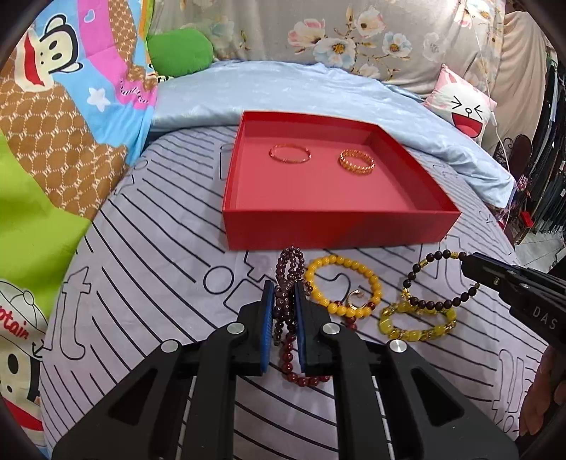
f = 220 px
From the look of it, the point at <275, 165> is 0.285 meters from the camera.
Measured from the camera, the point at <394, 62> is 0.794 meters away.
Along the camera's viewing axis, the point at <327, 407> is 0.109 meters out.
From the look of it, the point at <415, 75> is 0.808 meters from the camera.
Depth-wise, of the point at <289, 104> and the point at <113, 250>, the nearer is the point at <113, 250>.
Measured from the camera, the point at <325, 409> is 0.108 meters away.
